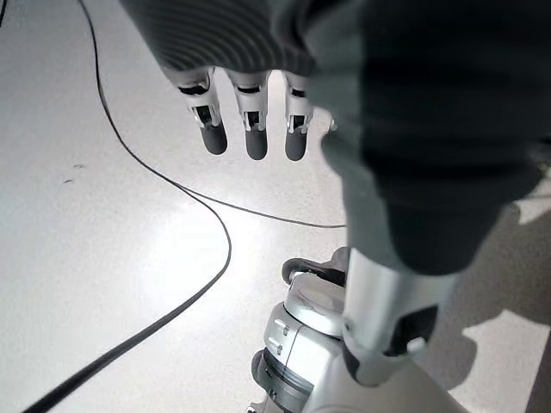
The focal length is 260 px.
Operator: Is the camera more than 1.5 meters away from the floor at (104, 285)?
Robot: No
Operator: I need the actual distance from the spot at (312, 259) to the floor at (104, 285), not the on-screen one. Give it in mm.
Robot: About 509 millimeters
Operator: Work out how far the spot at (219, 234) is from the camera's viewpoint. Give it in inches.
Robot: About 23.7 inches
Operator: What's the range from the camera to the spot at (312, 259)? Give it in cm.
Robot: About 56.4 centimeters
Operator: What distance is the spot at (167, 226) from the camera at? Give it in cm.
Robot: About 62.3 centimeters
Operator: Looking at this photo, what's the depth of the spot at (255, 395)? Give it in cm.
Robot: About 58.3 centimeters
